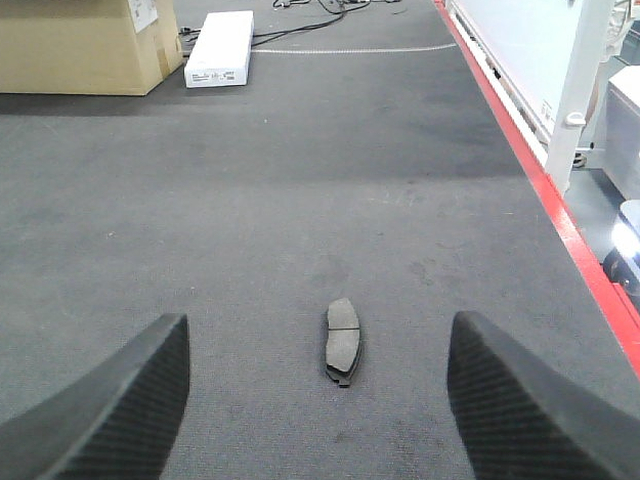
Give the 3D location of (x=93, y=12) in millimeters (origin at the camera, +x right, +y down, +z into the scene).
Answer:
(-467, -470, 1038)

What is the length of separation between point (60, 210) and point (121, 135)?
0.265 m

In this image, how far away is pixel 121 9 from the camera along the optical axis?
1030 mm

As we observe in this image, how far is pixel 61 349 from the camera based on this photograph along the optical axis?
1.778 ft

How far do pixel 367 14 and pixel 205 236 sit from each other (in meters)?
1.315

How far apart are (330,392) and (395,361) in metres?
0.075

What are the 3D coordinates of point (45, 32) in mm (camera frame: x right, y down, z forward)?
(-586, -445, 1075)

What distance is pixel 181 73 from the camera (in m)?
1.273

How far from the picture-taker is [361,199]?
2.508 ft

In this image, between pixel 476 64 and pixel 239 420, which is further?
pixel 476 64

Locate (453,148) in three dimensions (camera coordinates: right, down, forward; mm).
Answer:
(234, -161, 888)

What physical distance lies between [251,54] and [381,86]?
1.430ft

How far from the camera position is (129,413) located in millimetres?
88

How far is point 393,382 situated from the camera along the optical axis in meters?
0.492

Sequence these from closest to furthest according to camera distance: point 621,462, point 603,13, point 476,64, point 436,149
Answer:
point 621,462 < point 603,13 < point 436,149 < point 476,64

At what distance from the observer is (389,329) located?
54.8 centimetres

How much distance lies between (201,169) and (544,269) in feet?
1.825

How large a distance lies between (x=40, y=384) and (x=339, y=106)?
0.773m

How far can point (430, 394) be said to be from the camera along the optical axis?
1.577 ft

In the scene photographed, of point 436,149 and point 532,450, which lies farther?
point 436,149

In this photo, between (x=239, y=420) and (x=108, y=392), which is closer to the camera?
(x=108, y=392)

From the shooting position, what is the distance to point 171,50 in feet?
4.152

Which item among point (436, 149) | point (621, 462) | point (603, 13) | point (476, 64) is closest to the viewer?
point (621, 462)
